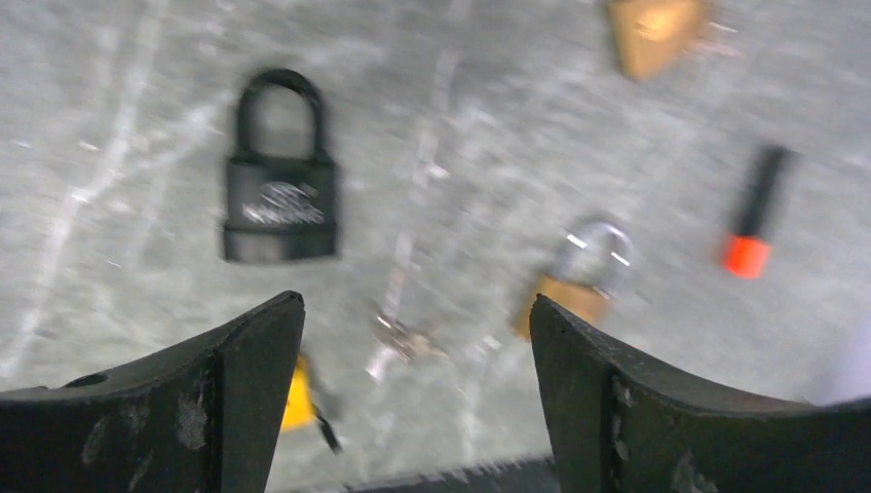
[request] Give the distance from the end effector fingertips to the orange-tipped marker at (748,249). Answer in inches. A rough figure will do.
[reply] 13
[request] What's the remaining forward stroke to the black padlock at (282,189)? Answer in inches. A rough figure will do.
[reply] 3
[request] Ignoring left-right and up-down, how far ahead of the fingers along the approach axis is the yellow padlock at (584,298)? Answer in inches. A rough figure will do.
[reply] 4
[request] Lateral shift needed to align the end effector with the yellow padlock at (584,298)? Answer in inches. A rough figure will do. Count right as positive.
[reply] +4
